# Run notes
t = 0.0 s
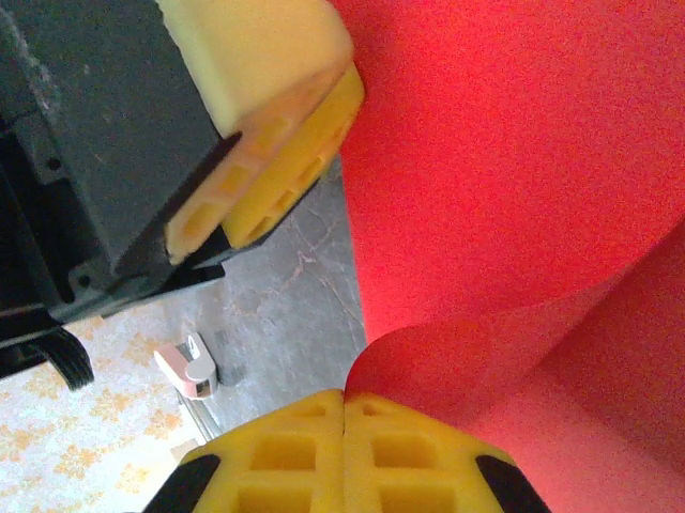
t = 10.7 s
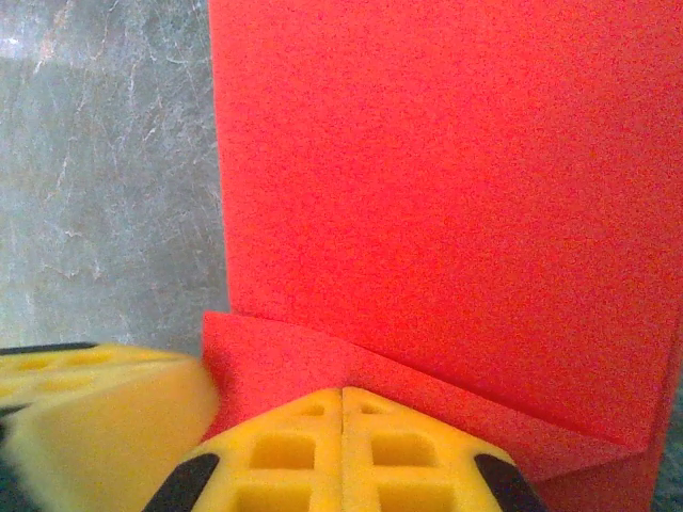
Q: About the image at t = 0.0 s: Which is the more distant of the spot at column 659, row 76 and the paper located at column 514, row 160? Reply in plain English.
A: The paper located at column 514, row 160 is the more distant one.
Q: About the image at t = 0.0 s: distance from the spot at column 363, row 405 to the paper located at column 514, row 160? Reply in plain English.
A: approx 2.3 inches
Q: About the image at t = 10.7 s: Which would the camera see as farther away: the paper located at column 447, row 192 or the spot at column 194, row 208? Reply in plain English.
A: The spot at column 194, row 208 is farther.
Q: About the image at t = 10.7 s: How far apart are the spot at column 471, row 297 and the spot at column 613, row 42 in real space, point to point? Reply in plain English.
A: I get 1.6 inches.
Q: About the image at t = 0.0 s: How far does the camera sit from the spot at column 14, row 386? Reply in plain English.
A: The spot at column 14, row 386 sits about 21.7 inches away.
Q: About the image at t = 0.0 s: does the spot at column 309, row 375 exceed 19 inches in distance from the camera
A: no
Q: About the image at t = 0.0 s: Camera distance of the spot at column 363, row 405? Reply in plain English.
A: Roughly 3.2 inches.
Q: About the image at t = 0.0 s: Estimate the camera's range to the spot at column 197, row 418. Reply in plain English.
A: Close to 21.9 inches.
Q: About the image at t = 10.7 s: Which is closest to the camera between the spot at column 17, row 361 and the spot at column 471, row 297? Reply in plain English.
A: The spot at column 471, row 297 is the nearer one.
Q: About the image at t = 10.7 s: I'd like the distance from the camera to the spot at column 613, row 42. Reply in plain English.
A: I'd estimate 2.0 inches.
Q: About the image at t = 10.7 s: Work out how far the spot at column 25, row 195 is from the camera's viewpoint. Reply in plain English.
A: Around 9.9 inches.
